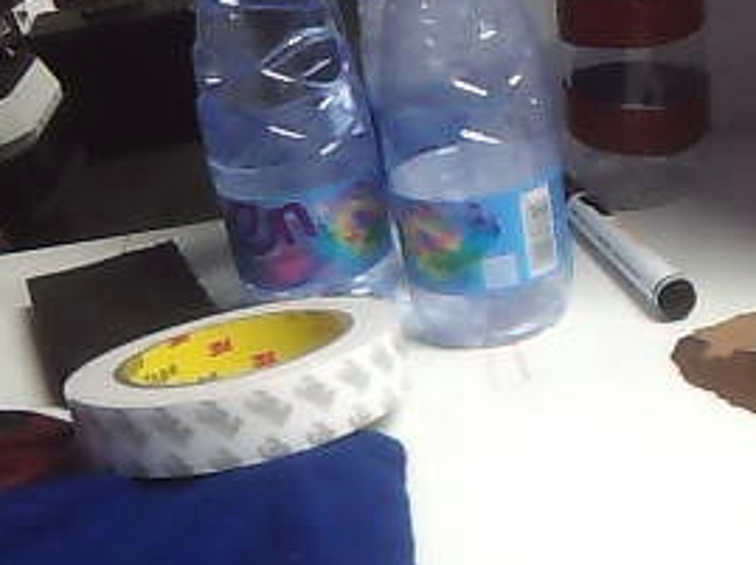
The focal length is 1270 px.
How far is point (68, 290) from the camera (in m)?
0.575
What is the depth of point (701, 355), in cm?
46.7
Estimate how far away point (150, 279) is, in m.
0.566
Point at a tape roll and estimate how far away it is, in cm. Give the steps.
Pixel: (254, 386)
Endpoints: (76, 423), (403, 353)
Span in the image = √((403 − 76)² + (423 − 353)²) = 334 px
Actual span ≈ 11.0 cm
Depth = focal length × actual span / span in the image = 1270 × 11.0 / 334 = 41.8 cm
